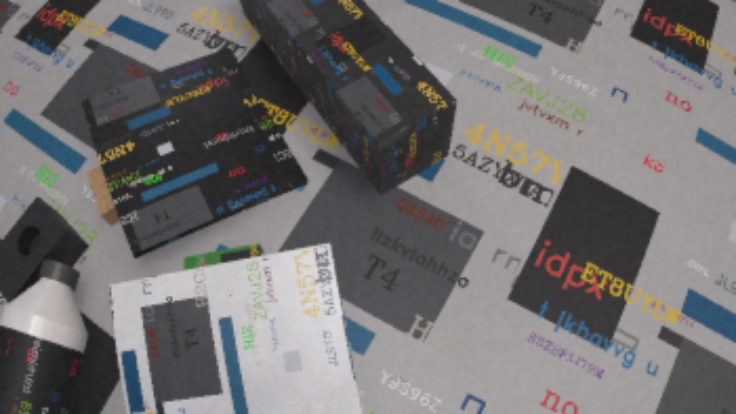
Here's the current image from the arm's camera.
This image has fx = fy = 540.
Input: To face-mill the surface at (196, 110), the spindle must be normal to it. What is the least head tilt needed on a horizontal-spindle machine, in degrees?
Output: 76
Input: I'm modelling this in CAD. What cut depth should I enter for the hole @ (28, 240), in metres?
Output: 0.017
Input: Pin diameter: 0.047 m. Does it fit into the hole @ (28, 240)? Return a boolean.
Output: False
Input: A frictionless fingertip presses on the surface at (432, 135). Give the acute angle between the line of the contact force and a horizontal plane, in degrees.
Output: 0
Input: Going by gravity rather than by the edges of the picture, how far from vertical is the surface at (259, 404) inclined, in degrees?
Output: 81
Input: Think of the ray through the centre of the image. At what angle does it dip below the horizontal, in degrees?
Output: 65
